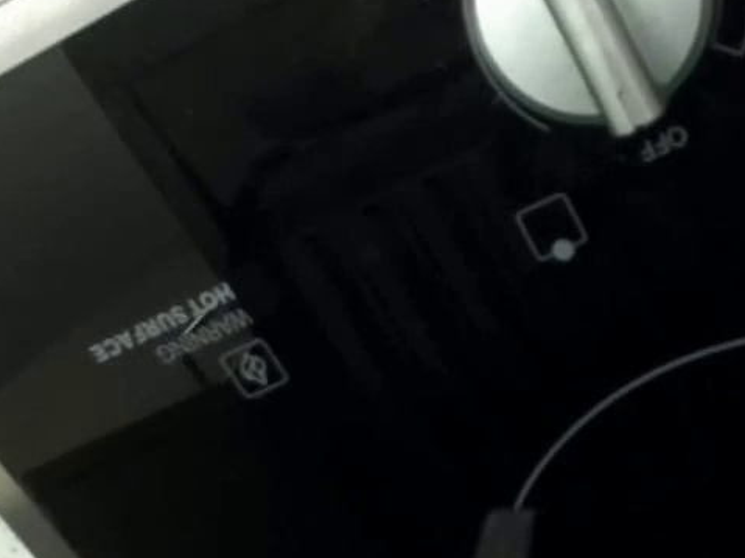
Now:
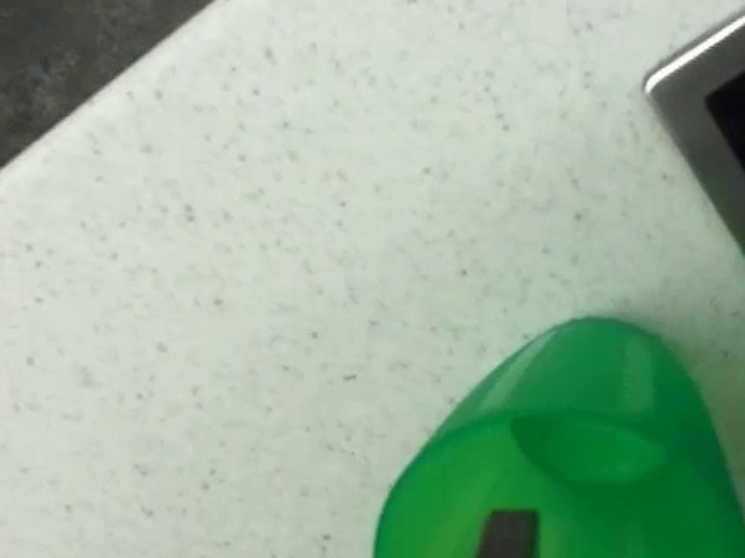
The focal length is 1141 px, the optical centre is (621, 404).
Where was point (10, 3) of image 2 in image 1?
out of view
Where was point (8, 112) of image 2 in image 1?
out of view
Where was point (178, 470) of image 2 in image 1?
out of view
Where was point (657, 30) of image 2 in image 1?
out of view
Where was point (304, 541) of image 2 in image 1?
out of view
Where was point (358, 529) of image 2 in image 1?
out of view
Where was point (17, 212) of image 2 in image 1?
out of view
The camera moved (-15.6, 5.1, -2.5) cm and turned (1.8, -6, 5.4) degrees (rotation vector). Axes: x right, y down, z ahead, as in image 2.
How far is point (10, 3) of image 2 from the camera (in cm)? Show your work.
Same point in image 1: out of view, so can't triangulate
Estimated depth ~ 115.2 cm
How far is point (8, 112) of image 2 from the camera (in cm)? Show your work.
Same point in image 1: out of view, so can't triangulate
Estimated depth ~ 120.4 cm
